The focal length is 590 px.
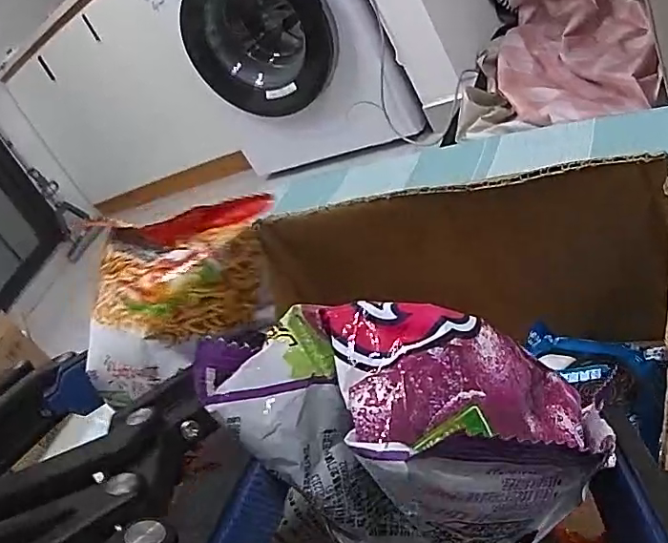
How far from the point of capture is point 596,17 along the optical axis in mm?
1910

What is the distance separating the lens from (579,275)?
0.24 metres

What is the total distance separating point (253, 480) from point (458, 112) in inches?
72.55

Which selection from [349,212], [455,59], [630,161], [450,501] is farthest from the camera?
[455,59]

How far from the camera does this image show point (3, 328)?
5.183ft

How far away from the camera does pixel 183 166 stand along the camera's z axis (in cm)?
267.5

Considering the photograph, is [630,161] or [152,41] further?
[152,41]

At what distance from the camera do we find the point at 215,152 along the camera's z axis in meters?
2.53

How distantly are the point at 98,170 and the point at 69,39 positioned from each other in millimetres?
780

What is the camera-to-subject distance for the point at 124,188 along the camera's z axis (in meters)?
2.98

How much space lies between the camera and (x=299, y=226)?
0.30 m

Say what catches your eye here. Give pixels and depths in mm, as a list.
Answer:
- crinkled purple snack bag (461,418): 91 mm

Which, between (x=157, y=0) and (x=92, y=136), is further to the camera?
(x=92, y=136)

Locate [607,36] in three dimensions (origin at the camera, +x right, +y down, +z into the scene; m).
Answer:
(0.913, -0.823, 1.749)

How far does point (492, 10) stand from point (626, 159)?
2552 millimetres

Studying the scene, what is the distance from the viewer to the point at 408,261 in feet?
0.92

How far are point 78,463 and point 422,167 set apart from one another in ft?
1.58

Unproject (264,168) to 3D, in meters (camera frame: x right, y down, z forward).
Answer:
(-0.298, -0.430, 2.446)
